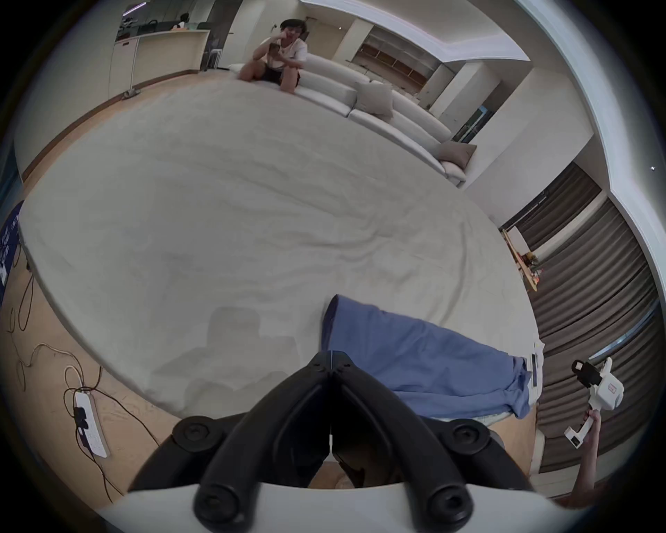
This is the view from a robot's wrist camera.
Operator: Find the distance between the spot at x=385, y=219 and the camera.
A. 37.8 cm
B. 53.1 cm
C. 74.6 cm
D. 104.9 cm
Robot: A
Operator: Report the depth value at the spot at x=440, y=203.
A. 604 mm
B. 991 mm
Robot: A
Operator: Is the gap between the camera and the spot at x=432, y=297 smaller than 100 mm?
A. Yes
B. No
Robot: B
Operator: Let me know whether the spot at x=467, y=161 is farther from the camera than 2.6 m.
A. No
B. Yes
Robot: A
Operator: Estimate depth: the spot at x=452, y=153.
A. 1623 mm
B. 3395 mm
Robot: A
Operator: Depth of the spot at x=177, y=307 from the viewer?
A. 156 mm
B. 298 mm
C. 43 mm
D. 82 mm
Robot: A
